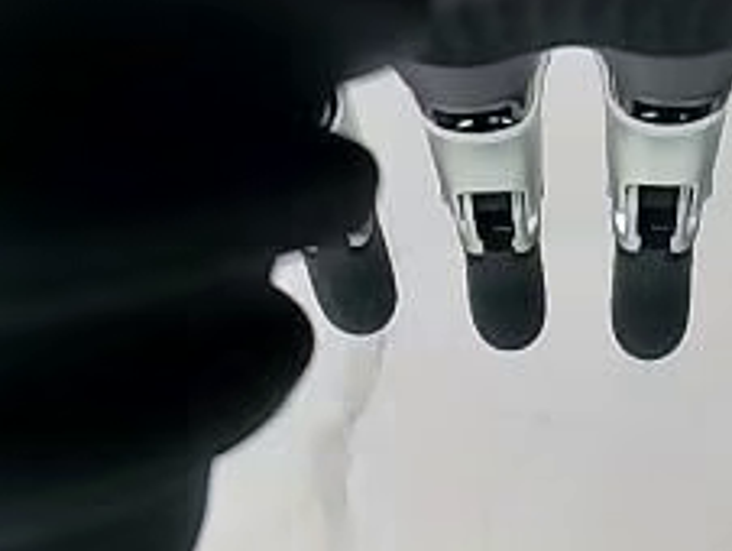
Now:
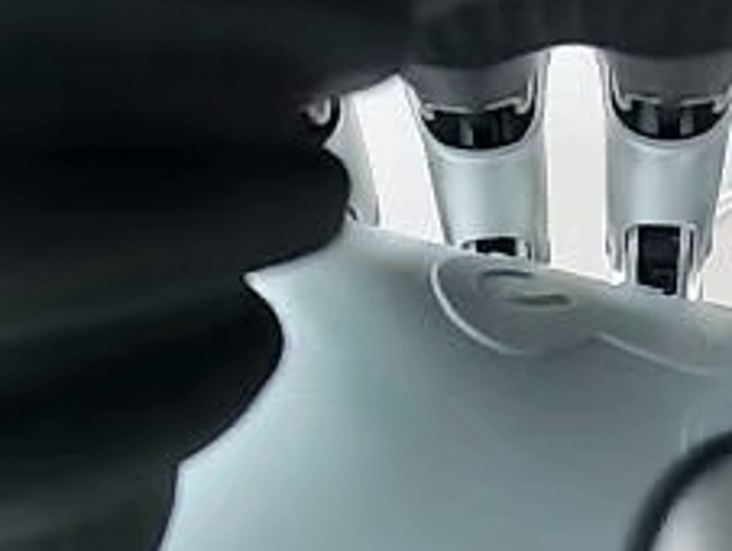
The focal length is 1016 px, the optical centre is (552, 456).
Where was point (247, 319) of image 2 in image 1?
on the gripper
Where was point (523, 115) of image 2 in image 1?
on the gripper
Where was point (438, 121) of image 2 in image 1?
on the gripper
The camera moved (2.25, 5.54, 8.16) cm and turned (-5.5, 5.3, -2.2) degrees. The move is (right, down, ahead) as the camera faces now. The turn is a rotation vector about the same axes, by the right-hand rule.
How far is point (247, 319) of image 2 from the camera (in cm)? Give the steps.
Same point in image 1: it moves with the camera, so can't triangulate
Depth ≈ 6.6 cm
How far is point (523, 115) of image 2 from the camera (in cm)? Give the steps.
Same point in image 1: it moves with the camera, so can't triangulate
Depth ≈ 15.0 cm
